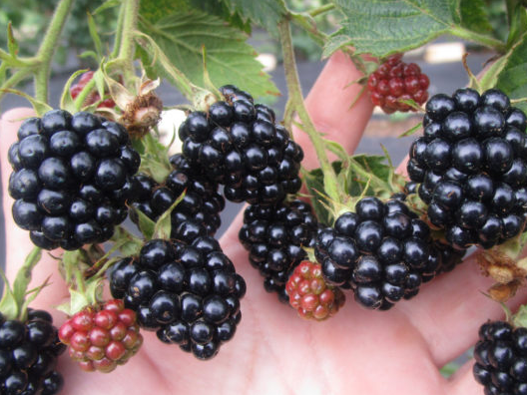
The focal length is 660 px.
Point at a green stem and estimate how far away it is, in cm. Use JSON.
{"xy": [302, 111], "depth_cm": 13.6}
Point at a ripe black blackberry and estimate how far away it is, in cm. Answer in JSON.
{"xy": [475, 167], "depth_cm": 10.8}
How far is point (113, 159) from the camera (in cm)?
10.9
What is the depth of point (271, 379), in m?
0.160
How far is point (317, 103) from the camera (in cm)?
18.0
